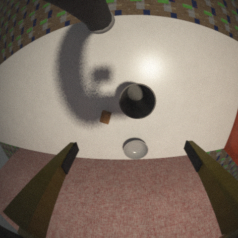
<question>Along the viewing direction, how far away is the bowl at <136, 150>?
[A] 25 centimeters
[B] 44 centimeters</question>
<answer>B</answer>
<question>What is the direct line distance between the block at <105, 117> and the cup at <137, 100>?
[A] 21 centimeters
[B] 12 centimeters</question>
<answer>B</answer>
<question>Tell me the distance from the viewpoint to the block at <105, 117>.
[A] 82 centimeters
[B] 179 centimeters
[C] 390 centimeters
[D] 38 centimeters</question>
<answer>D</answer>
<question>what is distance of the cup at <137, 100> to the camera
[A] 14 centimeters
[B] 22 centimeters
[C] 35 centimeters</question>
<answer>C</answer>
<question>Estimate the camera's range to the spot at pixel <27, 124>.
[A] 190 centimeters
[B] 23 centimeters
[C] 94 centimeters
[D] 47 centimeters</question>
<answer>D</answer>
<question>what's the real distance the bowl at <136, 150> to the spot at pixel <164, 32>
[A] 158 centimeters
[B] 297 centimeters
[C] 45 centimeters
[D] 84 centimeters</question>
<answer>C</answer>
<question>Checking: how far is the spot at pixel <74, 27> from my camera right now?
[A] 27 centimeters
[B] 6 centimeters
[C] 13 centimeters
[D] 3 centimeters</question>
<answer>A</answer>
